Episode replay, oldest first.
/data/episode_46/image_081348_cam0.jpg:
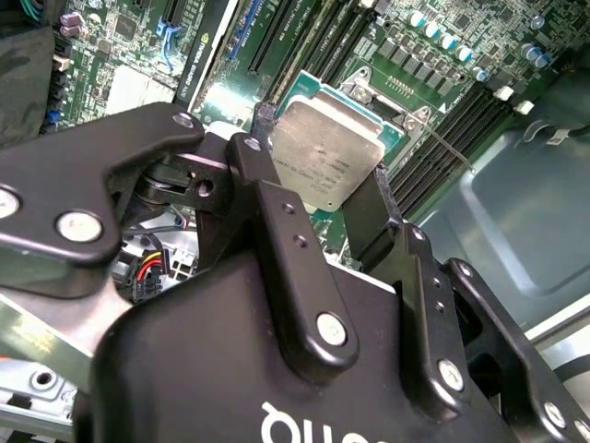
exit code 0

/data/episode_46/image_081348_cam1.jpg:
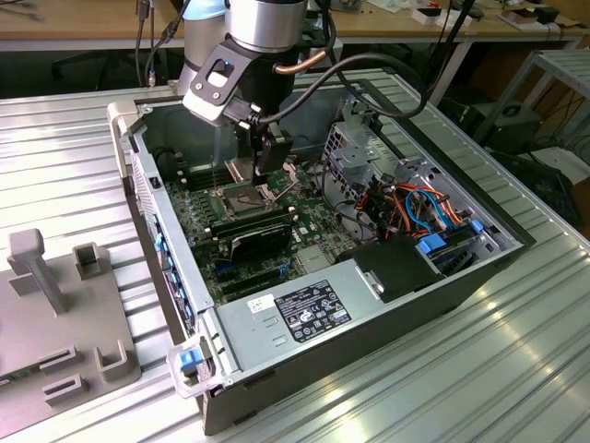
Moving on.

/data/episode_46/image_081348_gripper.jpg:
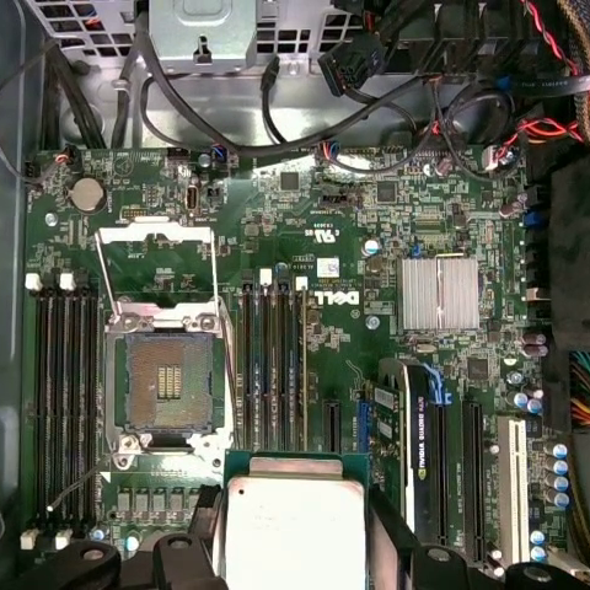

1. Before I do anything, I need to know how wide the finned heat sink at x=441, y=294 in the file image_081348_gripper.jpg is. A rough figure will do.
2 inches
